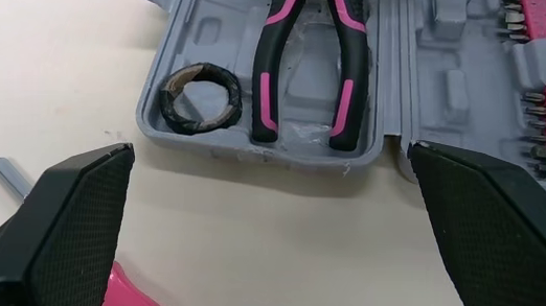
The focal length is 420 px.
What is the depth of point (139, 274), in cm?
19.2
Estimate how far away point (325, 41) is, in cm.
23.7
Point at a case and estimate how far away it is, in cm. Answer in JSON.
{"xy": [449, 80], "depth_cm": 21.5}
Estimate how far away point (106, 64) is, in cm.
26.2
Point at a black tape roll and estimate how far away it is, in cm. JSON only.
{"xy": [203, 72], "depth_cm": 22.5}
